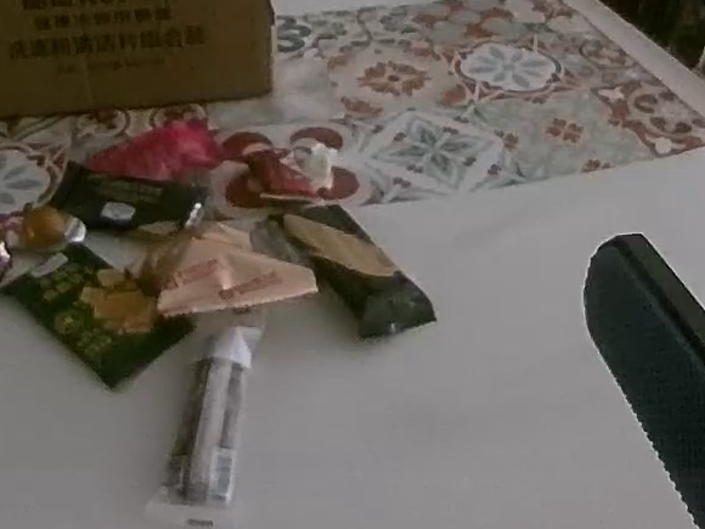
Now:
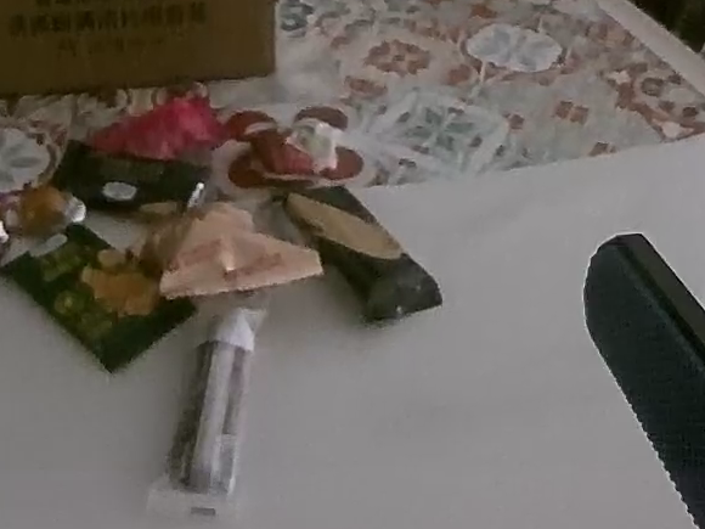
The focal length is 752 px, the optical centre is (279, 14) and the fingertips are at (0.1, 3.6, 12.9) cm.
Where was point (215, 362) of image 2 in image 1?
[212, 378]
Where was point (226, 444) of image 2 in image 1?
[223, 457]
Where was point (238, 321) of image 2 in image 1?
[235, 338]
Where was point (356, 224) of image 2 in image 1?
[351, 243]
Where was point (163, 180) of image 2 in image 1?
[161, 201]
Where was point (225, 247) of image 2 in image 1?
[222, 266]
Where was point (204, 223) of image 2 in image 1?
[202, 242]
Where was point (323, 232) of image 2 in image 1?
[319, 251]
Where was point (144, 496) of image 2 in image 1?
[141, 507]
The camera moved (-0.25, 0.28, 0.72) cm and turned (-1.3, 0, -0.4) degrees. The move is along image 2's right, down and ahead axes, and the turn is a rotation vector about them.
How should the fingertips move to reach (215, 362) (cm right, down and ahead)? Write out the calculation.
Match in image 1: (212, 378)
Lens distortion: too large to triangulate
Depth: about 26.9 cm
Right of the camera: about -2.5 cm
Down from the camera: about 13.5 cm
Offset = (right, down, depth) - fingertips = (-2.5, 13.5, 26.9) - (0.1, 3.6, 12.9) = (-2.6, 9.9, 14.0) cm
Between the fingers? no
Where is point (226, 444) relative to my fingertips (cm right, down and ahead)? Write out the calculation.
Match in image 1: (223, 457)
Lens distortion: too large to triangulate
Depth: about 23.6 cm
Right of the camera: about -1.9 cm
Down from the camera: about 15.3 cm
Offset = (right, down, depth) - fingertips = (-1.9, 15.3, 23.6) - (0.1, 3.6, 12.9) = (-2.0, 11.7, 10.7) cm
Between the fingers? no
